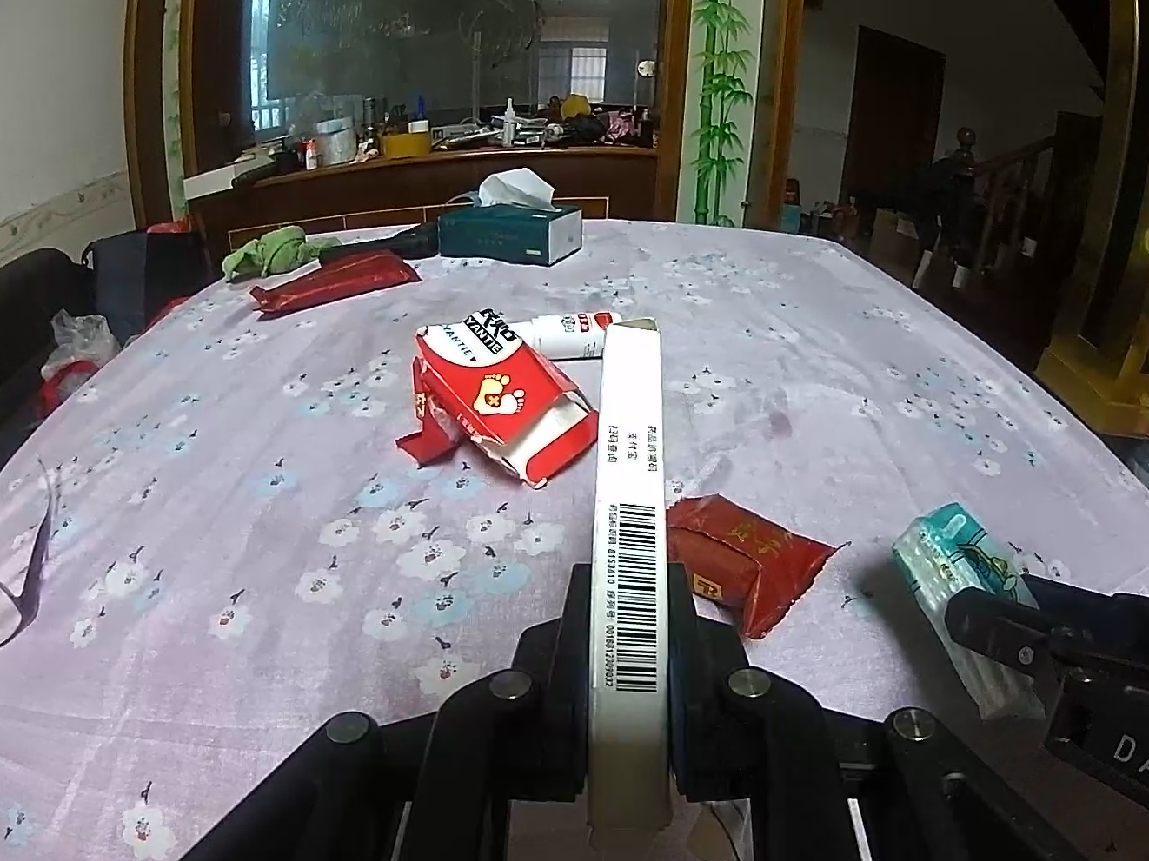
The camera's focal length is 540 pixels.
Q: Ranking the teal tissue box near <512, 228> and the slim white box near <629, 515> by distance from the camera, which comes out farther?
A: The teal tissue box
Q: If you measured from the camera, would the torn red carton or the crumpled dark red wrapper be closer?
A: The crumpled dark red wrapper
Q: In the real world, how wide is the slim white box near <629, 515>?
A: 1.4 centimetres
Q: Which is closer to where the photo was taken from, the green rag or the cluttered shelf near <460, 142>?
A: The green rag
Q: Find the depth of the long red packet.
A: 45.2 centimetres
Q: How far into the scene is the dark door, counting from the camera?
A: 377.0 centimetres
